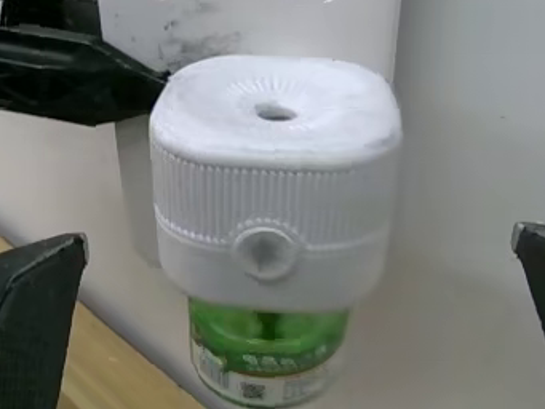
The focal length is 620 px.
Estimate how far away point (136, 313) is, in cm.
43.7
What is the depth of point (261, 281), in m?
0.141
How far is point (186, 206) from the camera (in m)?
0.138
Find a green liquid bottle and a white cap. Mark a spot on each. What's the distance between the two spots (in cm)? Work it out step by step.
Green liquid bottle: pixel (266, 360), depth ~ 16.9 cm
White cap: pixel (275, 149), depth ~ 12.9 cm
Offset in the image plane ~ 5.5 cm
Depth offset = 16.9 - 12.9 = 4.0 cm
Distance = sqrt(offset in the image plane**2 + depth offset**2) = sqrt(5.5**2 + 4.0**2) = 6.8 cm
